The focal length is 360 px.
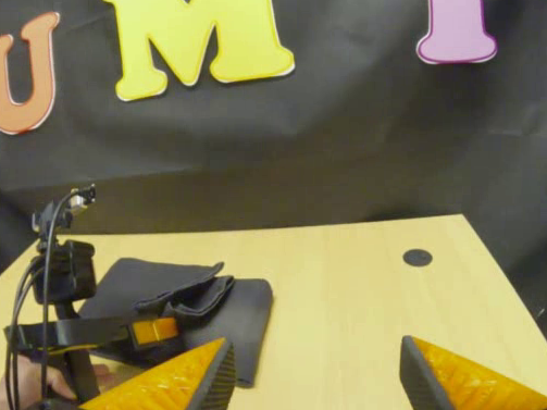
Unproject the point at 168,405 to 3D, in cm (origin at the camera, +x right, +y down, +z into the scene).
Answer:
(-3.8, 7.5, 9.7)

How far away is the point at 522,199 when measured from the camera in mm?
629

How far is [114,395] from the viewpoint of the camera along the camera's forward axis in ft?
0.325

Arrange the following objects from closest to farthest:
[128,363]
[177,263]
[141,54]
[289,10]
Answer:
1. [128,363]
2. [289,10]
3. [141,54]
4. [177,263]

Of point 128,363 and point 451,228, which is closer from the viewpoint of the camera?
point 128,363

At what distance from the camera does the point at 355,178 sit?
0.687 metres

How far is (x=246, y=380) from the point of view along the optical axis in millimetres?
413

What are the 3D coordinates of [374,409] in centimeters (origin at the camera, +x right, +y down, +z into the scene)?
(11.3, 28.2, 34.4)

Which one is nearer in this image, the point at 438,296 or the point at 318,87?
the point at 438,296

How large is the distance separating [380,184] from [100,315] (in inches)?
23.77

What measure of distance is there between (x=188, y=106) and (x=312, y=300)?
46.6cm

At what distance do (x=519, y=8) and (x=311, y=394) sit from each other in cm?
81.3

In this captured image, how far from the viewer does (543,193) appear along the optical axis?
602mm

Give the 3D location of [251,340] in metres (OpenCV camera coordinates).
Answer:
(-0.036, 0.222, 0.473)

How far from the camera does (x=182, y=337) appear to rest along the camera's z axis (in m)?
0.479

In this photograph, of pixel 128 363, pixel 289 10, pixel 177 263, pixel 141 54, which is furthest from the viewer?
pixel 177 263

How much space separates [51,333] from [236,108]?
1.703ft

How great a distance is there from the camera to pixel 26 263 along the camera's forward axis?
0.779m

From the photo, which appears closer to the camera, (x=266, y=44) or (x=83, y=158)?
(x=266, y=44)

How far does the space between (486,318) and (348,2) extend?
63.0 cm

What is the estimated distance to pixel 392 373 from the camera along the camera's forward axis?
0.390 metres

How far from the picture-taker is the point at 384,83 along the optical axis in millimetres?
564

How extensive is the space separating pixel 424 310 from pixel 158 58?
70.4 centimetres
